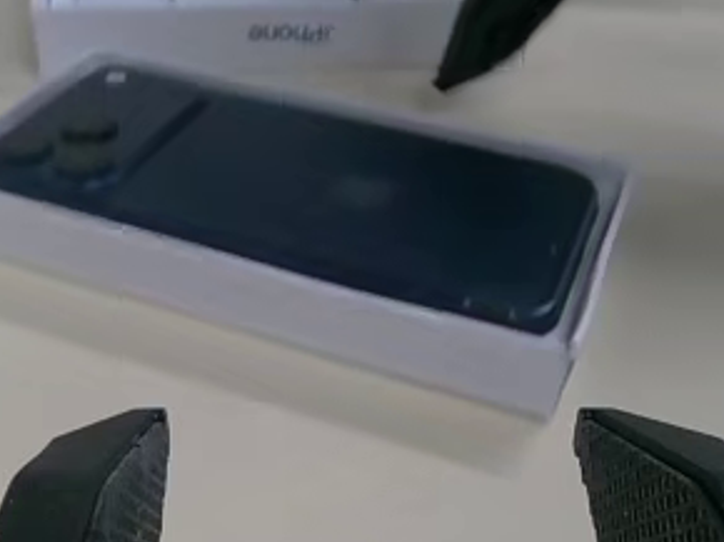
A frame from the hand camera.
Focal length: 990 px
The point at [46, 103] or the point at [116, 18], which one's closer? The point at [46, 103], by the look of it.
How far is the point at [243, 308] from where the picture was taken? Maybe 235 millimeters.
Distance between the point at [413, 438] and the point at [138, 518] please The distance is about 134 millimeters.
Camera-to-point at [577, 328] range? Approximately 223 millimeters.
Estimate the camera's range to the point at [413, 438]. Its depth is about 213 millimeters.
How far into the scene is the point at [565, 395], counting from the camera? Depth: 229 millimeters.
